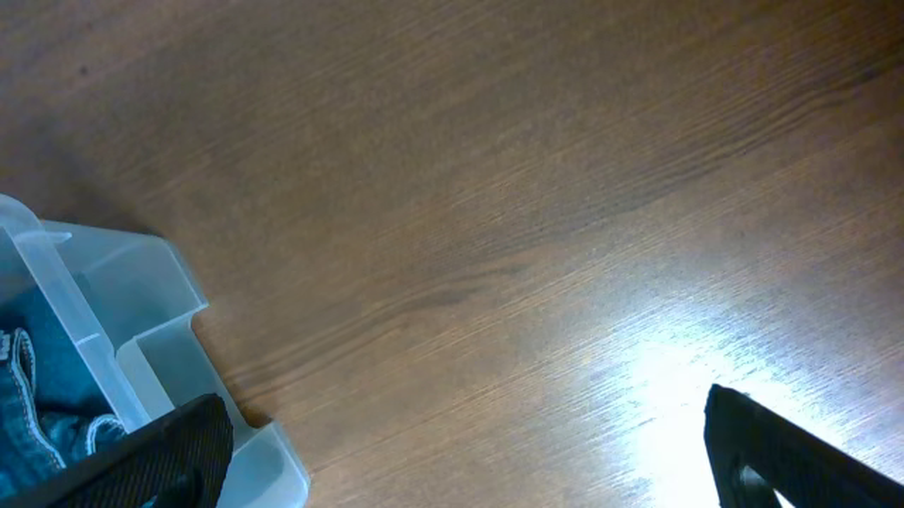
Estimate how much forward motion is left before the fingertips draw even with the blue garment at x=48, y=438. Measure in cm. 18.7 cm
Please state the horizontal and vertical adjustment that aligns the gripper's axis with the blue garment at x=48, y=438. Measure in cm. left 31.1 cm, down 20.7 cm
